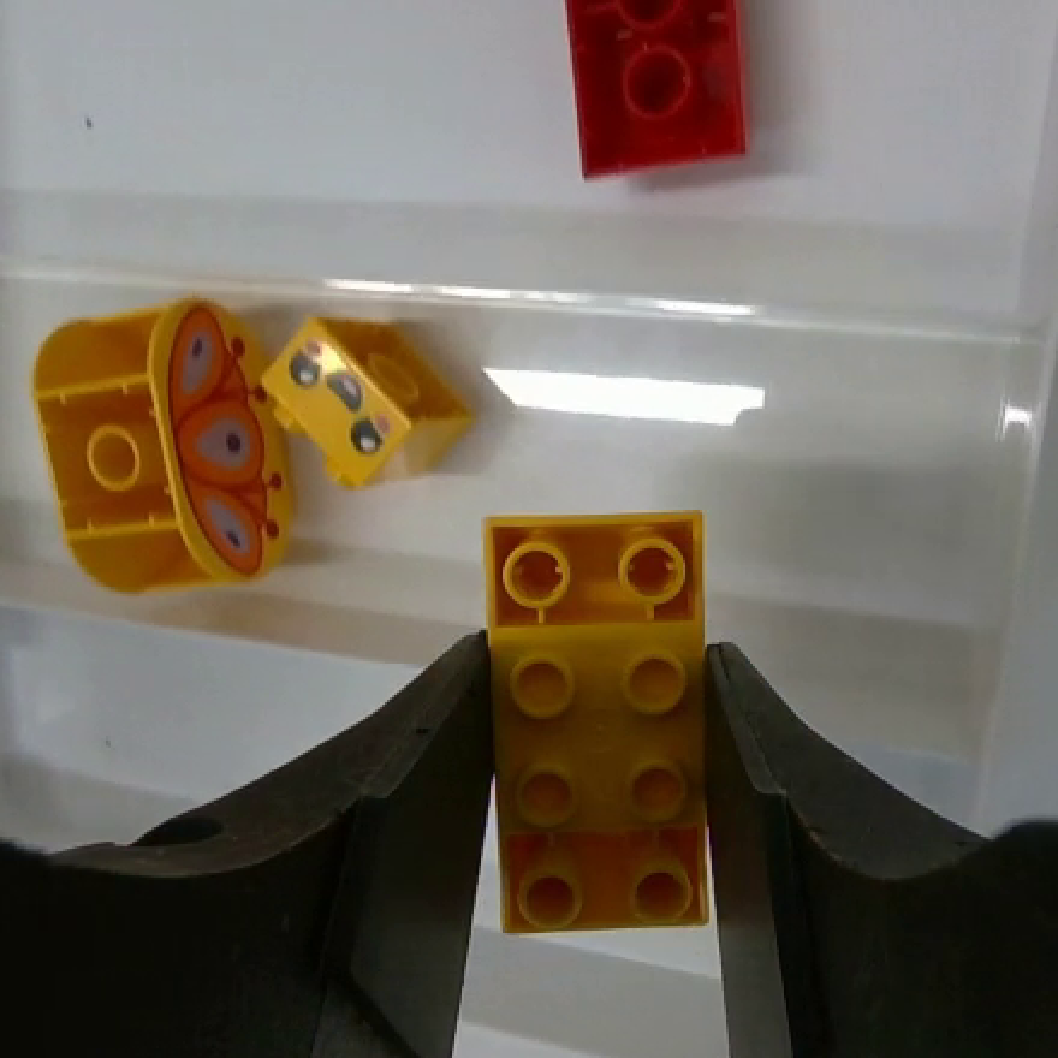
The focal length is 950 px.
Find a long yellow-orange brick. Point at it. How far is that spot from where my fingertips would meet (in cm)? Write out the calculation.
Where the fingertips would meet: at (599, 663), depth ≈ 14.9 cm
Long yellow-orange brick: at (597, 720), depth ≈ 13.4 cm
Ahead = object depth − fingertip depth = 13.4 − 14.9 = -1.5 cm
Right of the fingertips ≈ 0.0 cm
Down from the fingertips ≈ 0.6 cm
Distance = √(ahead² + right² + down²) = √((-1.5)² + 0.0² + 0.6²) = 1.6 cm
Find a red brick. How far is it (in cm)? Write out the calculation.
Position in the image: (657, 63)
Opposite edges: (572, 76), (745, 62)
Size in pixels = √((745 − 572)² + (76 − 62)²) = 174 px
True size ≈ 3.2 cm
Depth = focal length × true size ÷ size in pixels = 950 × 3.2 ÷ 174 = 17.5 cm
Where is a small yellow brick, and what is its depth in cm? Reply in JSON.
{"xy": [364, 402], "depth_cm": 18.9}
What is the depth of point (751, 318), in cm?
19.8
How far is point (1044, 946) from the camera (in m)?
0.03
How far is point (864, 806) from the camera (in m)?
0.08
